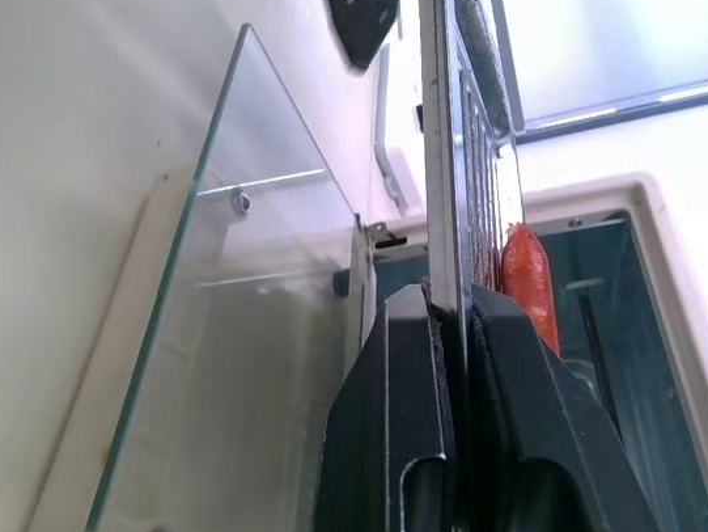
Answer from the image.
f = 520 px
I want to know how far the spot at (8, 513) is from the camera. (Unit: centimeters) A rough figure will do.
It's roughly 11 centimeters from the lens.
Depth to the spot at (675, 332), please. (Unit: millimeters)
It's 215 millimeters away.
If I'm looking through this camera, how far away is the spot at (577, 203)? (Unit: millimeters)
The camera is 273 millimeters from the spot at (577, 203).
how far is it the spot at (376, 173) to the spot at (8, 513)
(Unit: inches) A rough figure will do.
roughly 15 inches
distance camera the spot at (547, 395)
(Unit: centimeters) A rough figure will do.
Roughly 6 centimeters from the viewpoint.
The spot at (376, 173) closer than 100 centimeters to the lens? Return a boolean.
true
